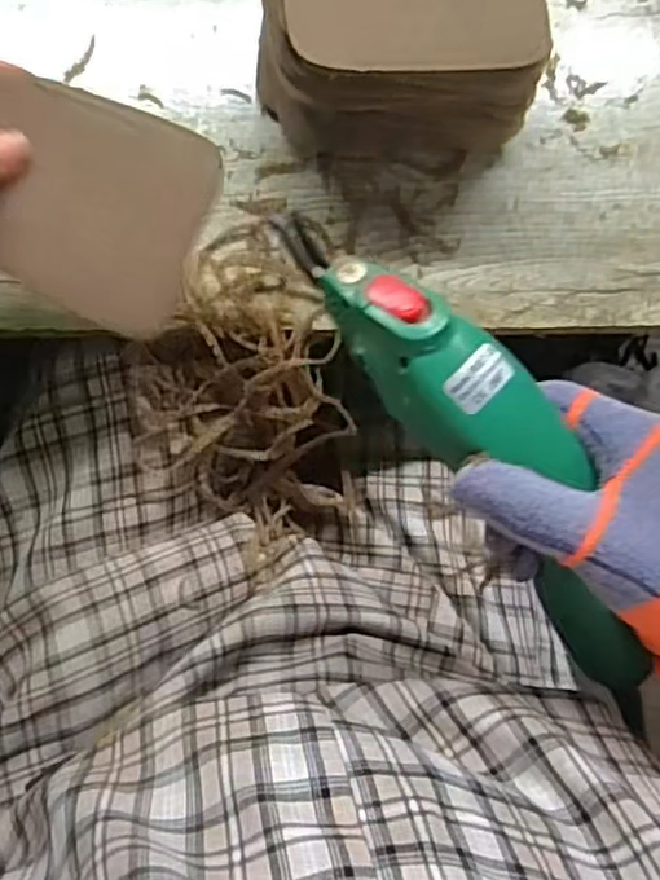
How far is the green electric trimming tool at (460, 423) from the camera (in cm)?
30.2
